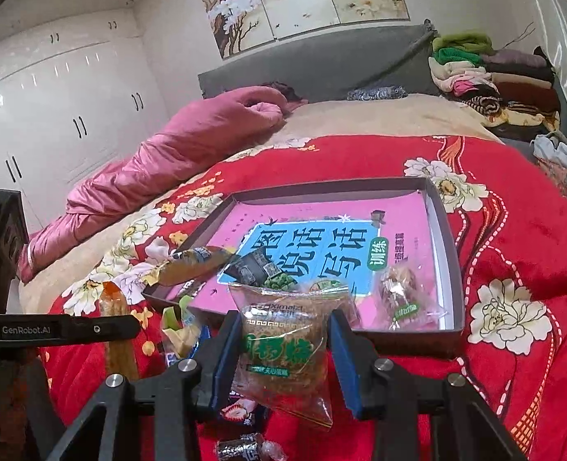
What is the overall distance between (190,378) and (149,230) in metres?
0.429

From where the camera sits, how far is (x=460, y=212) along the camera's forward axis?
0.806 feet

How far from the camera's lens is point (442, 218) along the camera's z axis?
0.713 ft

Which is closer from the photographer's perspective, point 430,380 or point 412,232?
point 430,380

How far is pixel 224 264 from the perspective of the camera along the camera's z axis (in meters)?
0.297

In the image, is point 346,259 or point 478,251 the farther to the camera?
point 346,259

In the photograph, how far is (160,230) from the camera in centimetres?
39.8

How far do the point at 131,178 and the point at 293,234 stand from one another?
64.4cm

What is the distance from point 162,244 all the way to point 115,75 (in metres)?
2.817

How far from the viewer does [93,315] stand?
281 millimetres

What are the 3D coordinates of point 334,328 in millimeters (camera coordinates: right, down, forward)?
(21, 40, 97)

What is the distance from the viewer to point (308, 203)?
14.24 inches

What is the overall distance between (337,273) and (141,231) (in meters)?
0.379

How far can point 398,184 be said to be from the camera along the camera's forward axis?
303 mm

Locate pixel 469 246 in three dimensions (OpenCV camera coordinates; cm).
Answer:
(17.6, 1.2, 19.0)

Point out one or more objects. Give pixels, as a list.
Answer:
- clear cake packet (284, 350)

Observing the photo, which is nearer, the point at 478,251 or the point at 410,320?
the point at 410,320

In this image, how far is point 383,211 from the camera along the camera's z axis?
29.3cm
